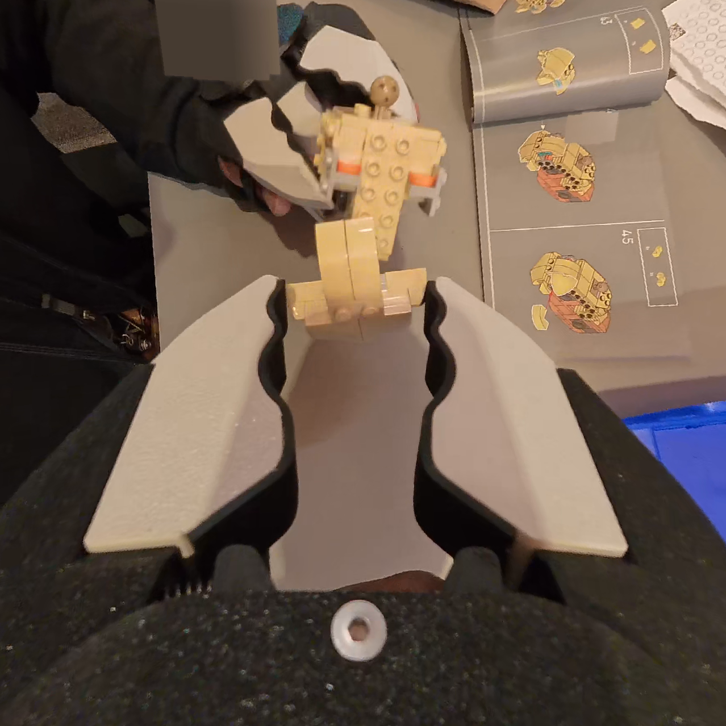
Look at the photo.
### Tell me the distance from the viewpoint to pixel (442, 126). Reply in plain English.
Close to 13.4 inches.

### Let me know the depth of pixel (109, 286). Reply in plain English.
Close to 13.3 inches.

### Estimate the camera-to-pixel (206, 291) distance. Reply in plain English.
13.9 inches from the camera.

